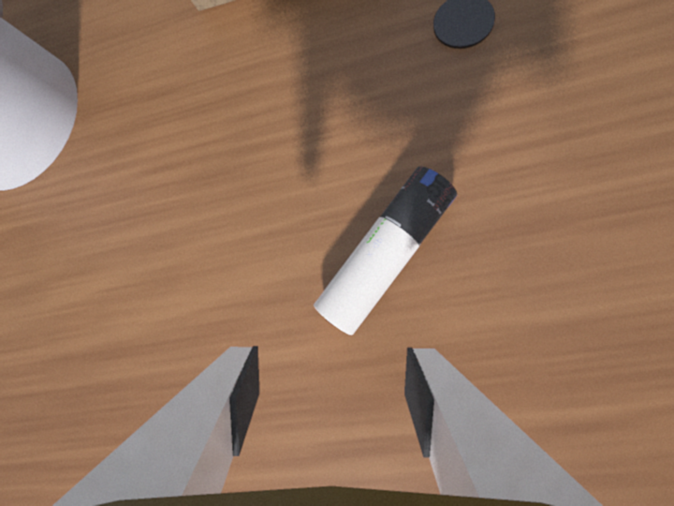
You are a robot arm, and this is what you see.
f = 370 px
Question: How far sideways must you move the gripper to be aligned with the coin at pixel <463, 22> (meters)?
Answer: Right 0.055 meters.

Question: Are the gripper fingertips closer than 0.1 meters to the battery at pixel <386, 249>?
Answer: Yes.

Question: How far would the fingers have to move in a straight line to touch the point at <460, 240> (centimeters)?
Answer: 7.6 centimeters.

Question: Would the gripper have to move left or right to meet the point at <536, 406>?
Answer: Right.

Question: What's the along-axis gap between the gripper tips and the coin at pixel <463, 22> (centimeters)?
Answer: 8.7 centimeters.

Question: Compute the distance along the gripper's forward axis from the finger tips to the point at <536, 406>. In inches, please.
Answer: 1.0 inches.

